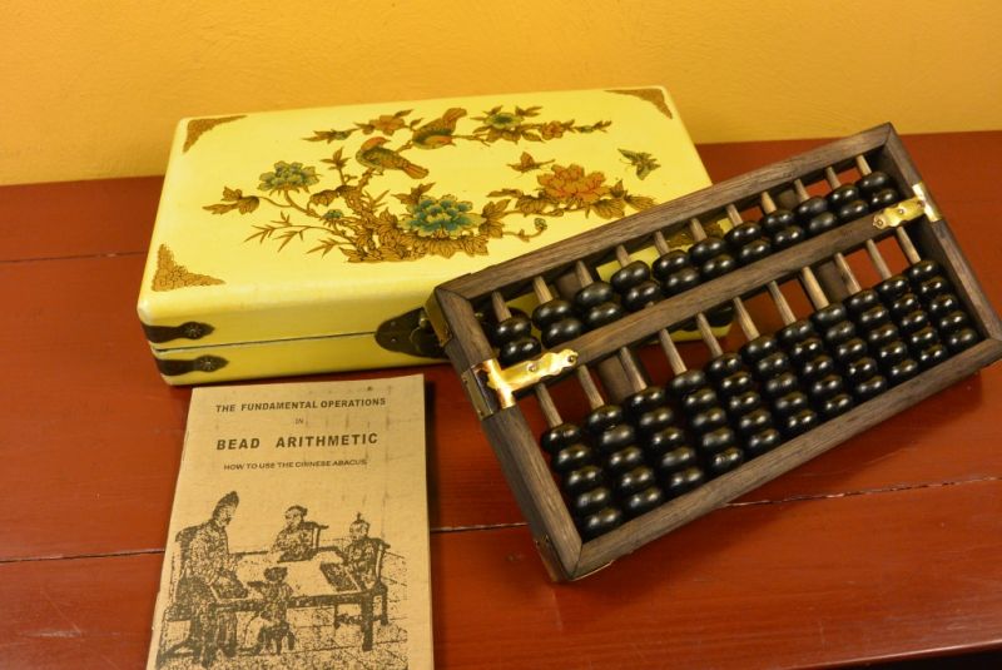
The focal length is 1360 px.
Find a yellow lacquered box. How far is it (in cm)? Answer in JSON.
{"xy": [378, 217], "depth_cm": 74.5}
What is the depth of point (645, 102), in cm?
82.1
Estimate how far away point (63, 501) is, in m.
0.694
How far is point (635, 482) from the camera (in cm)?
65.1
